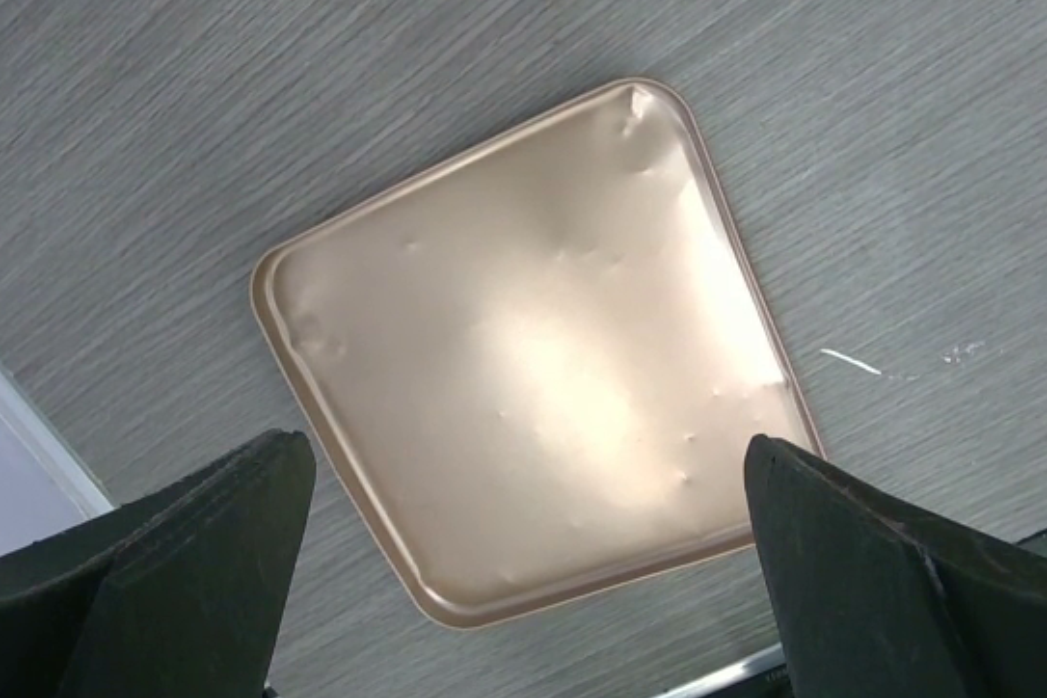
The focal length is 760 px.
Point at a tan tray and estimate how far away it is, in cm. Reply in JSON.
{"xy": [527, 348], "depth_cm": 30.1}
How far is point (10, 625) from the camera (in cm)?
6.4
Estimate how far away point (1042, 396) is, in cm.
27.9
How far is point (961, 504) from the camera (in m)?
0.297
